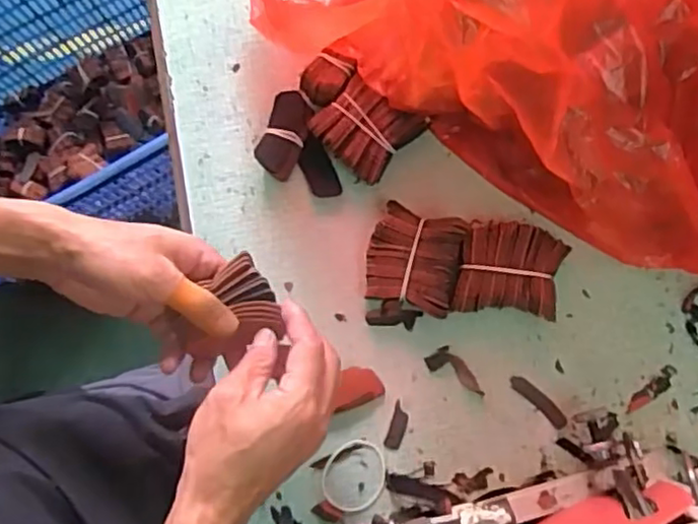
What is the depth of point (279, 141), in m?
0.550
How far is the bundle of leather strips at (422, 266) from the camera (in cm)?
53.3
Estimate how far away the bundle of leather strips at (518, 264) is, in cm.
54.7
